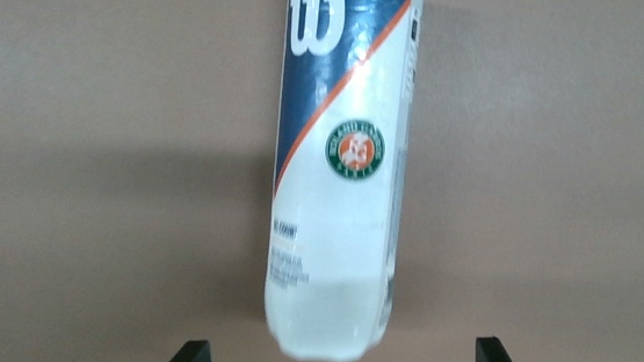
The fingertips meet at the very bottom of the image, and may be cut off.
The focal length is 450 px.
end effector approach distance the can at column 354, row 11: 53 mm
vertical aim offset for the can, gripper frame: Up 132 mm
